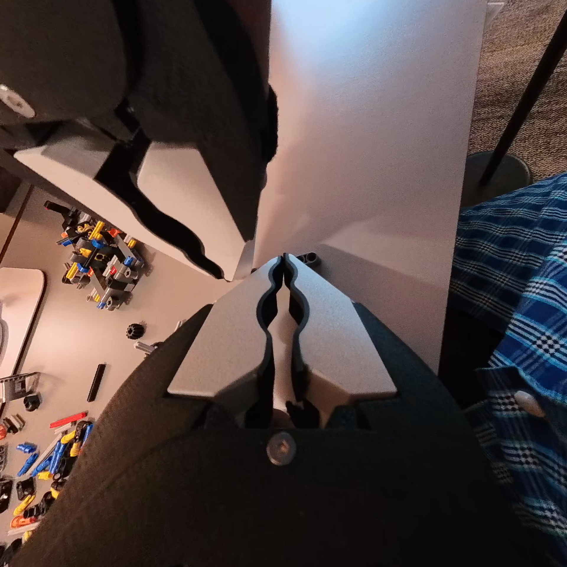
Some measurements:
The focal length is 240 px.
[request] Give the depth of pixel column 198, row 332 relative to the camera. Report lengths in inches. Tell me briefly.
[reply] 3.2 inches from the camera.
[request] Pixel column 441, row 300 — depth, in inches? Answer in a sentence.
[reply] That's 4.7 inches.
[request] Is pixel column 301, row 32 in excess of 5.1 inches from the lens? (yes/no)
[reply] yes
